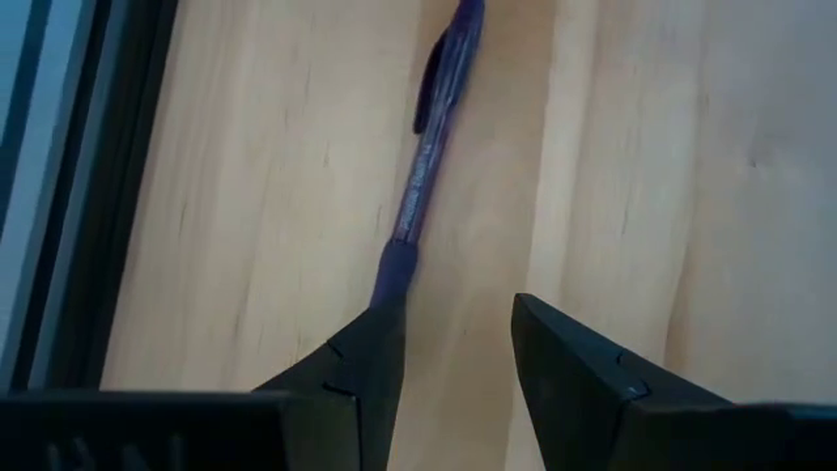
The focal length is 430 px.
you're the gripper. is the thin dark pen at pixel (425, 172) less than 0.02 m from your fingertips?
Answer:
No.
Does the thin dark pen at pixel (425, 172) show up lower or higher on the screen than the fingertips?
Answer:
Higher.
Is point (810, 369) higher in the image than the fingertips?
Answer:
No.
